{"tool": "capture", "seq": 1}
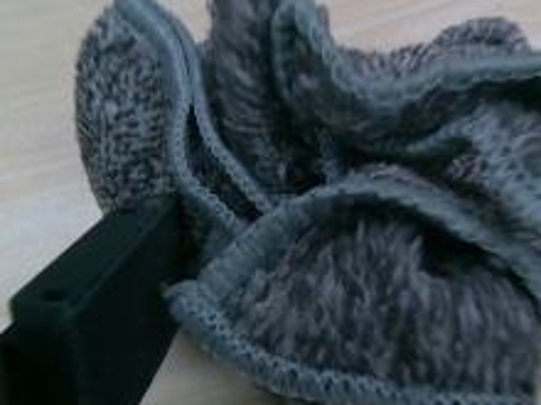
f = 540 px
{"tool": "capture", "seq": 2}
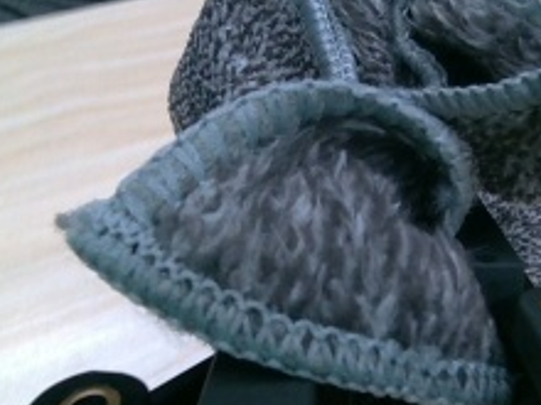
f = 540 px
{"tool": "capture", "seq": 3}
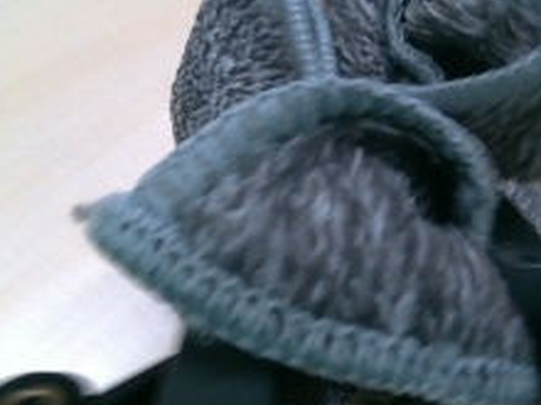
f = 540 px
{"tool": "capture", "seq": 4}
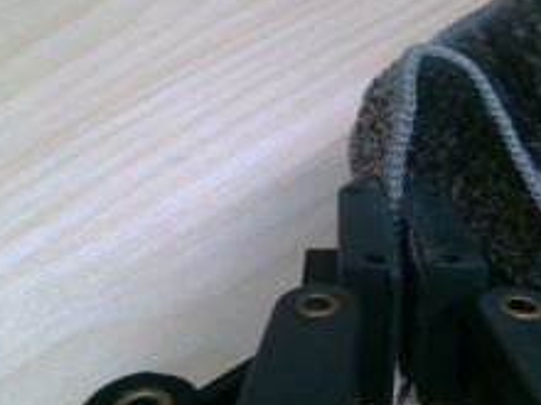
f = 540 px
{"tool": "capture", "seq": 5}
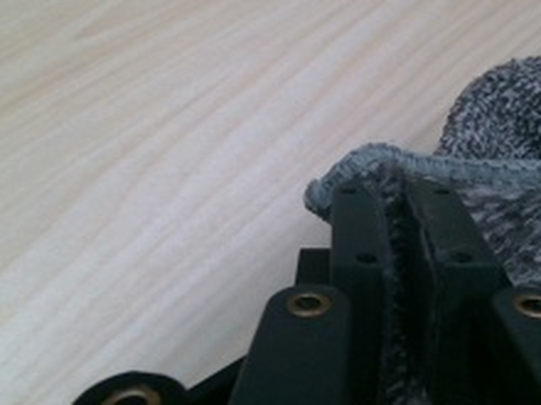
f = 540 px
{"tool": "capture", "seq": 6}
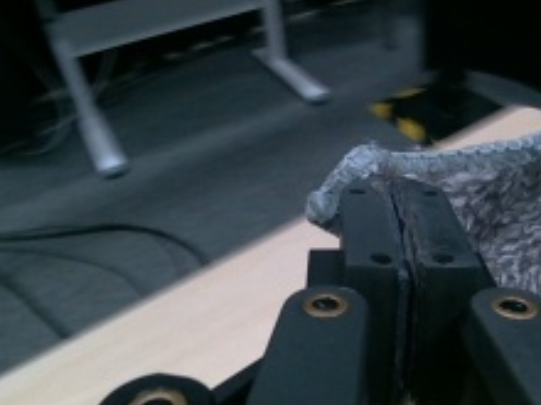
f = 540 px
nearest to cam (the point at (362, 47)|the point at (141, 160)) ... point at (141, 160)
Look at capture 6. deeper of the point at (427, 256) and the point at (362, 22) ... point at (362, 22)
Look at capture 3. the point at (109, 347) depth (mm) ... 181
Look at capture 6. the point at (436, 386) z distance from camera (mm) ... 79
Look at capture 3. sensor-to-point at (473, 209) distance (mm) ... 78
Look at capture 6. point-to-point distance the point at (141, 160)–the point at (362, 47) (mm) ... 1136
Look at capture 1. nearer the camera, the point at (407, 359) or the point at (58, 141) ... point at (407, 359)
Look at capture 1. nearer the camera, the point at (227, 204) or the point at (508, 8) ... point at (227, 204)
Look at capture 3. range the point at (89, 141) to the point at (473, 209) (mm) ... 191
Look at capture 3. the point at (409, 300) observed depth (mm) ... 68
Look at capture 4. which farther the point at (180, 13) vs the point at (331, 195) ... point at (180, 13)
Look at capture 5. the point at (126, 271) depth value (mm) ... 176
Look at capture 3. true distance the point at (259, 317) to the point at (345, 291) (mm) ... 11
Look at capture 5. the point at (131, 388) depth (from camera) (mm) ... 65
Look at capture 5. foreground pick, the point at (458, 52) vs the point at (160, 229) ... point at (160, 229)
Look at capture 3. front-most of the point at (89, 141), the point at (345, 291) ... point at (345, 291)
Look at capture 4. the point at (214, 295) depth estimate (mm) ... 149
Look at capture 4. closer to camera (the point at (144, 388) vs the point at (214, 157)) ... point at (144, 388)
